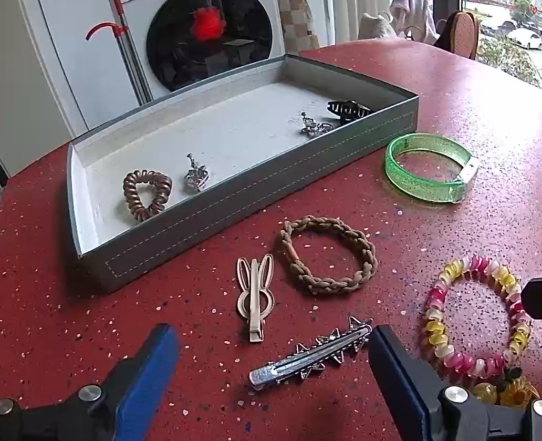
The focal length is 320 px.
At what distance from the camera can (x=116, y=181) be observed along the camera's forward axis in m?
0.279

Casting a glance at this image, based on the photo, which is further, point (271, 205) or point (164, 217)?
point (271, 205)

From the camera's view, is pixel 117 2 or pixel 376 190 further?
pixel 117 2

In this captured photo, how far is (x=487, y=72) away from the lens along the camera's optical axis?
386 mm

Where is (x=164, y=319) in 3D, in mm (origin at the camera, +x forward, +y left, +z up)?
(166, 59, -54)

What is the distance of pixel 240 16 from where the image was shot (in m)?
1.060

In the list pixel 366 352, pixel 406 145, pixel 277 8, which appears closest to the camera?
pixel 366 352

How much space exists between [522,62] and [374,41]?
4664 mm

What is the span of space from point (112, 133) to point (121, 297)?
0.705 feet

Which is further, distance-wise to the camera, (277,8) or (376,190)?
(277,8)

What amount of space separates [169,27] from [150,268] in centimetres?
110.3

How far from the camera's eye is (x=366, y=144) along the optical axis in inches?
9.46

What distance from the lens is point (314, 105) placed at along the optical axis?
0.318 meters

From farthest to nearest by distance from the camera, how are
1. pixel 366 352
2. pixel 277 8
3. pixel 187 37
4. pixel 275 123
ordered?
pixel 277 8, pixel 187 37, pixel 275 123, pixel 366 352

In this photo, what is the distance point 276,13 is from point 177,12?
39.7 cm

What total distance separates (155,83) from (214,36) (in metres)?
0.281

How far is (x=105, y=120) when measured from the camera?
3.579ft

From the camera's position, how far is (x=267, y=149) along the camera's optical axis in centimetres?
26.6

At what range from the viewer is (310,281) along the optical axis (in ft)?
0.534

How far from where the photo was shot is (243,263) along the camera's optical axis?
0.187 meters

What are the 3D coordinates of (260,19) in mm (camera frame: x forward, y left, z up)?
(1101, 40, 791)

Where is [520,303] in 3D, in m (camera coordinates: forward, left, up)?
(0.130, -0.132, -0.041)

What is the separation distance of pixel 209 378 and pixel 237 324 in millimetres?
32
